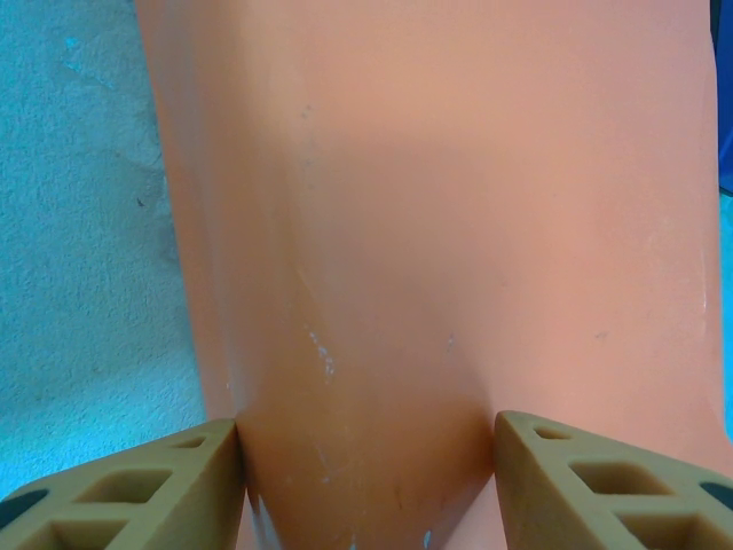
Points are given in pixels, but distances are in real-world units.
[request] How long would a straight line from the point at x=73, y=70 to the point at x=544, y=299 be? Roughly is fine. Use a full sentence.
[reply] A string stretched from the point at x=73, y=70 to the point at x=544, y=299 would measure 122 mm.
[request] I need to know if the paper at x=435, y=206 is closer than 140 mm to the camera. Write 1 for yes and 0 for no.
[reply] 1
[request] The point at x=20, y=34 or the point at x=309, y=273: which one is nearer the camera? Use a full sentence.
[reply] Between the point at x=309, y=273 and the point at x=20, y=34, the nearer to the camera turns out to be the point at x=309, y=273.
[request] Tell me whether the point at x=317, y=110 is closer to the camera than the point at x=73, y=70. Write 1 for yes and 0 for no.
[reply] 1
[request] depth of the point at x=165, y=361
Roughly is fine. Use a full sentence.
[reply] The camera sees the point at x=165, y=361 at a depth of 119 mm.
